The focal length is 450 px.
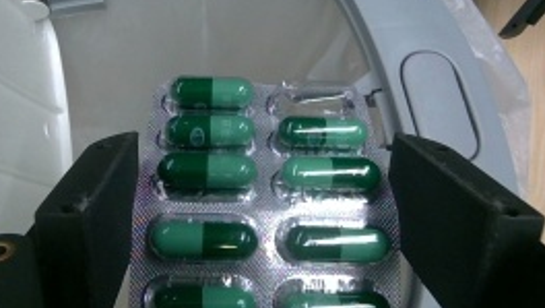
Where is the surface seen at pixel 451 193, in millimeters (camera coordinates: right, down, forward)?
(31, 7, 82)

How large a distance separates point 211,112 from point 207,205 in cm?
2.2

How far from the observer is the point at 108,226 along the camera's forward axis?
0.07 metres

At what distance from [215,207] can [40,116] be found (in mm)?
122

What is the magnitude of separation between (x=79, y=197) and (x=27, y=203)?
0.339 feet

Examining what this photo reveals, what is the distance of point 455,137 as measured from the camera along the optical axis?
0.15 meters

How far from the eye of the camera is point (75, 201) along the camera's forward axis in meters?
0.07

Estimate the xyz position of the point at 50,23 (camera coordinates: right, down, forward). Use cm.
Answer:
(-9.6, -5.6, 18.3)

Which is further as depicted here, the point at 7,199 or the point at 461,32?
the point at 461,32

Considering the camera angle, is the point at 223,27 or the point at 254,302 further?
the point at 223,27

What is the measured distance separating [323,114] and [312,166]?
18 millimetres

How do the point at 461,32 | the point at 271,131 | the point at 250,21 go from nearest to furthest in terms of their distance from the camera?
1. the point at 271,131
2. the point at 461,32
3. the point at 250,21

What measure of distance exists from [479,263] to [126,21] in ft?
0.57

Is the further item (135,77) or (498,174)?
(135,77)

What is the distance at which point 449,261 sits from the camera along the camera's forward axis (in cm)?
8.2

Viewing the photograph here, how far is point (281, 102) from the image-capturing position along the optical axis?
3.89 inches

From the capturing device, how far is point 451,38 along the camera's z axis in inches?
6.67

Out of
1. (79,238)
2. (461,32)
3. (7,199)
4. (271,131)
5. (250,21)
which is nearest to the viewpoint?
(79,238)

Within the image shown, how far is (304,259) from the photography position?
0.08 metres

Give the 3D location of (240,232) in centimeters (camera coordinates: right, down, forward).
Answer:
(-0.6, 1.4, 7.9)

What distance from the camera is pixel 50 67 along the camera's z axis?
183mm

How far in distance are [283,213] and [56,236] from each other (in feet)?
0.13

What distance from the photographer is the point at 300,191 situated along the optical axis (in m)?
0.09
